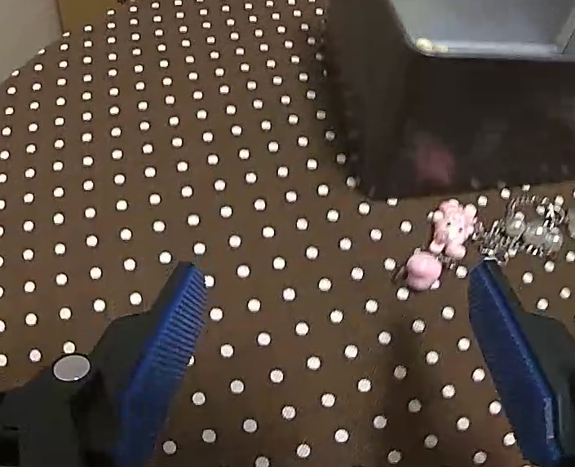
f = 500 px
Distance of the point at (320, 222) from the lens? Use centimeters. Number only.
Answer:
17.6
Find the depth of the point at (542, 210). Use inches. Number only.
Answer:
7.3
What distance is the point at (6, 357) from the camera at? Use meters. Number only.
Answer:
0.137
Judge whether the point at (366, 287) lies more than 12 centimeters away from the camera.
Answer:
yes
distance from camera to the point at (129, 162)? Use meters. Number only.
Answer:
0.181
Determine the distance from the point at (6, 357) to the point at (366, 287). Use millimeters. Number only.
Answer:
118
